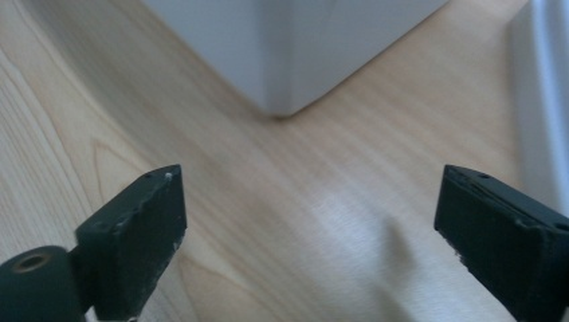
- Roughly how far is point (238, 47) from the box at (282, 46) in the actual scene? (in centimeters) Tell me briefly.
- Close to 2.5 cm.
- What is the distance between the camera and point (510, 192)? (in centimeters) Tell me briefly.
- 7.2 cm.
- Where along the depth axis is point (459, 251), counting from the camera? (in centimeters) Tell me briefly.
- That's 8.2 cm.
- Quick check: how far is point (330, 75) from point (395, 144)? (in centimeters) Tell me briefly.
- It's about 4.4 cm.
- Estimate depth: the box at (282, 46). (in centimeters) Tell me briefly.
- 9.9 cm from the camera.
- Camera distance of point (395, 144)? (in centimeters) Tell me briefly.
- Looks like 13.7 cm.
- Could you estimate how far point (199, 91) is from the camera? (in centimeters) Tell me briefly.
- Its depth is about 15.3 cm.
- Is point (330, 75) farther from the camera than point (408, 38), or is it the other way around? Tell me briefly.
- Point (408, 38), I'd say.
